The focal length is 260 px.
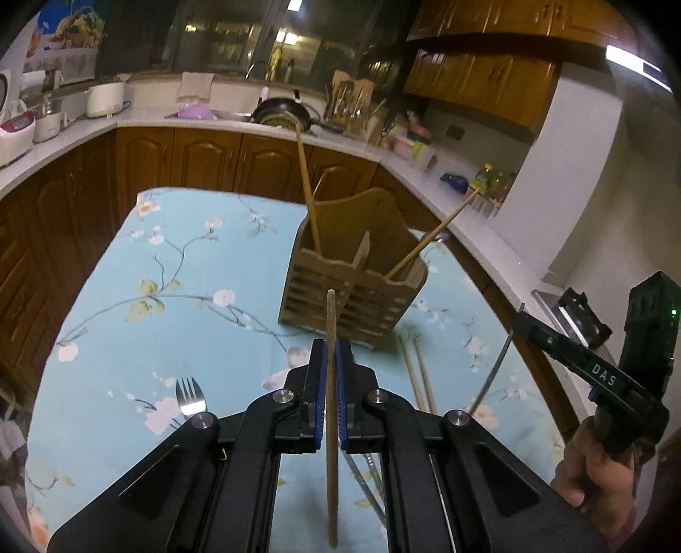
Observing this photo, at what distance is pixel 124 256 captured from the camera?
323 millimetres

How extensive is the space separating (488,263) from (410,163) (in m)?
0.96

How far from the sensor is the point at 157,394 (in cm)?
20.8

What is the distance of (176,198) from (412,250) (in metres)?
0.49

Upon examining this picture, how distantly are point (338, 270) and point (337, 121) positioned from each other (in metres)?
1.50

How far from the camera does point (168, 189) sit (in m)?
0.51

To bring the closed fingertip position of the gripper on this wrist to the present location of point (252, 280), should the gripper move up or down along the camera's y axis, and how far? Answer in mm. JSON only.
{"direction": "up", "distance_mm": 34}

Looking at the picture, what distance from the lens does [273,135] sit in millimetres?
1097

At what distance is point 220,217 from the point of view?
481 mm

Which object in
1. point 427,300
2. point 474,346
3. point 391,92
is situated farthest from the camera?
point 391,92

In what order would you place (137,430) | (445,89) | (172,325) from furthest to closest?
(445,89)
(172,325)
(137,430)

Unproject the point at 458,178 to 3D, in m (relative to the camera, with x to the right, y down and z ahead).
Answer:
(0.744, -0.576, 1.282)

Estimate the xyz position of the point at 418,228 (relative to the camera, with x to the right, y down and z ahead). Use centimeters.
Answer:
(34.7, -19.7, 95.0)

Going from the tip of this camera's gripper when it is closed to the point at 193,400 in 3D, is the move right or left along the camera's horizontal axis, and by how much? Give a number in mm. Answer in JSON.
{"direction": "left", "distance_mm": 135}

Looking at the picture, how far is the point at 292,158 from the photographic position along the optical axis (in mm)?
1199

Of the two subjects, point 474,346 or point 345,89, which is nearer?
point 474,346

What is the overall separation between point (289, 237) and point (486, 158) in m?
1.35

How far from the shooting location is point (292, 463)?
205 mm

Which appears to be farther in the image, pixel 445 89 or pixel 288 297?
pixel 445 89

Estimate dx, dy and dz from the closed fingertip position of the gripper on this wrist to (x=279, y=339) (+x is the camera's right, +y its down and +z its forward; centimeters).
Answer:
(-5.9, 3.9, 18.5)

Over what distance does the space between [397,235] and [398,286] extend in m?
0.07

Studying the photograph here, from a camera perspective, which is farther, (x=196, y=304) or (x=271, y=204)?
(x=271, y=204)

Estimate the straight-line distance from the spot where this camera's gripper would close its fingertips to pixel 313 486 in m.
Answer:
0.17

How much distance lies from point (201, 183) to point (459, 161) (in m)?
1.53

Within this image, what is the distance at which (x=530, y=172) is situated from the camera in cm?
73.4

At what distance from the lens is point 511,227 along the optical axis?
33.12 inches

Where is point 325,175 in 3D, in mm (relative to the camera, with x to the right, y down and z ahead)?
(-10, -539, 1291)
